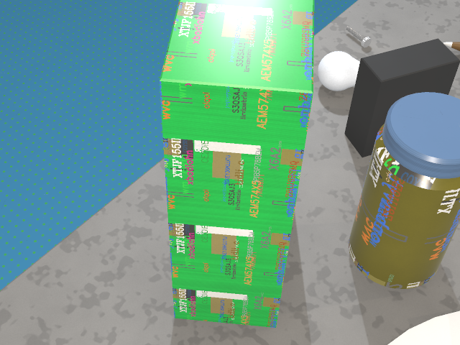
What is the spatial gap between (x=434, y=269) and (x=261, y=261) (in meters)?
0.130

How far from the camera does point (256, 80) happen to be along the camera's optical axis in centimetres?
28.4

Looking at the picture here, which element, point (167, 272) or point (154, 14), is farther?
point (154, 14)

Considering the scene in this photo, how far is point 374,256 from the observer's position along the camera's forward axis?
42.8 cm

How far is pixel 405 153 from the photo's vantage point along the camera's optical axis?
36.3cm

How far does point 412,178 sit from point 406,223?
0.035 m

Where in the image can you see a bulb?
[338,71]

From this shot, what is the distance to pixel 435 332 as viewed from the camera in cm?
41.0

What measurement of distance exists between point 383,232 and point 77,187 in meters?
1.073

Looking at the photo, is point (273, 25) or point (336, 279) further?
point (336, 279)

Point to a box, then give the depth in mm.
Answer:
(234, 152), 311 mm

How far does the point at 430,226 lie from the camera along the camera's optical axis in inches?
15.38

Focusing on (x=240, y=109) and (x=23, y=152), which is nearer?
(x=240, y=109)

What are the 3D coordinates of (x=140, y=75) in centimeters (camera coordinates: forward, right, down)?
(164.3, -21.5, -23.3)

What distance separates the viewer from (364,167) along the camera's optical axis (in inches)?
20.41

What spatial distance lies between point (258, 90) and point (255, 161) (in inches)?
1.70

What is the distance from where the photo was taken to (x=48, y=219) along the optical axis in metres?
1.346

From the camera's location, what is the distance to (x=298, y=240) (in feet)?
1.546

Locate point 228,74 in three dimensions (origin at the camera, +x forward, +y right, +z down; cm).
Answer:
(28.6, 0.0, -4.1)
